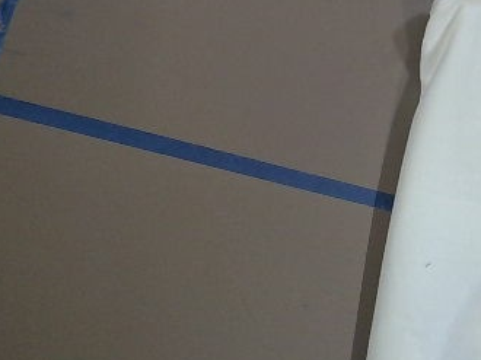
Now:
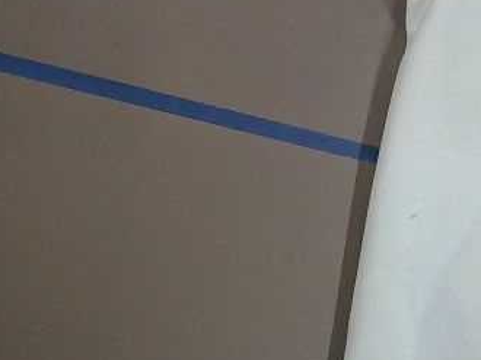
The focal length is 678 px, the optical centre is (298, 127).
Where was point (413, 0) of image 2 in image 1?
[427, 52]
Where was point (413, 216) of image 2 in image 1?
[427, 264]
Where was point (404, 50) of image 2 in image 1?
[418, 100]
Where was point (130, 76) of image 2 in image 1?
[153, 125]
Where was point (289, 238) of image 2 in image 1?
[306, 285]
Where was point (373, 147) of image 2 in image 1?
[388, 195]
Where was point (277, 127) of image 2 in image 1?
[295, 175]
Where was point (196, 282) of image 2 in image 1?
[215, 328]
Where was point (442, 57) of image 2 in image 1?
[455, 107]
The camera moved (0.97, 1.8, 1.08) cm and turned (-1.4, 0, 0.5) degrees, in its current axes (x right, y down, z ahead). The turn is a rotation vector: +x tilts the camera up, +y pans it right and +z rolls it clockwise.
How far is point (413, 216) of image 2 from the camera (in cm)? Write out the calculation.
In image 1: (427, 264)
Lens distortion: small
Corrected for the turn = (427, 264) rotated by (1.4, 0, -0.5) degrees = (428, 246)
Shift in y = 246 - 216 = 30 px
Pixels from centre = 246 - 127 = 119 px
Depth = (focal length * move down - pixels from centre * move ahead) / shift = (678 * 1.8 - 119 * 1.08) / 30 = (1220.4 - 128.52) / 30 = 1091.88 / 30 = 36.4 cm
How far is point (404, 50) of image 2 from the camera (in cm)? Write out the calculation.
In image 1: (418, 100)
Lens distortion: small
Corrected for the turn = (418, 100) rotated by (1.4, 0, -0.5) degrees = (418, 82)
Shift in y = 82 - 50 = 32 px
Pixels from centre = 82 - 127 = -45 px
Depth = (focal length * move down - pixels from centre * move ahead) / shift = (678 * 1.8 - (-45) * 1.08) / 32 = (1220.4 - (-48.6)) / 32 = 1269 / 32 = 39.7 cm
